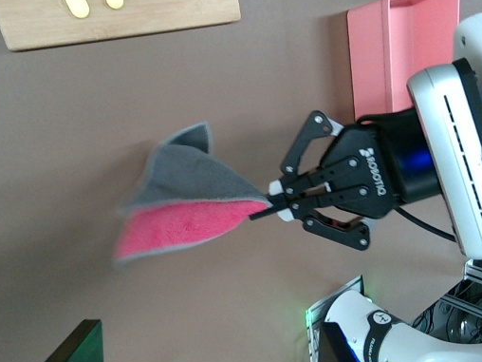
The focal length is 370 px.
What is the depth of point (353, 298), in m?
0.868
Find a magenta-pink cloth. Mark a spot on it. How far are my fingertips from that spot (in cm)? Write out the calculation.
Where the fingertips would meet: pixel (212, 328), depth: about 16.4 cm
Magenta-pink cloth: pixel (172, 227), depth: about 35.0 cm
Ahead = object depth - fingertip depth = 35.0 - 16.4 = 18.6 cm
Right of the fingertips: about -5.0 cm
Down from the fingertips: about -2.6 cm
Straight-line distance = sqrt(ahead^2 + right^2 + down^2) = sqrt(18.6^2 + (-5.0)^2 + (-2.6)^2) = 19.4 cm
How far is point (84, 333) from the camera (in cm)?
13.6
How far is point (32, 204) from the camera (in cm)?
48.0
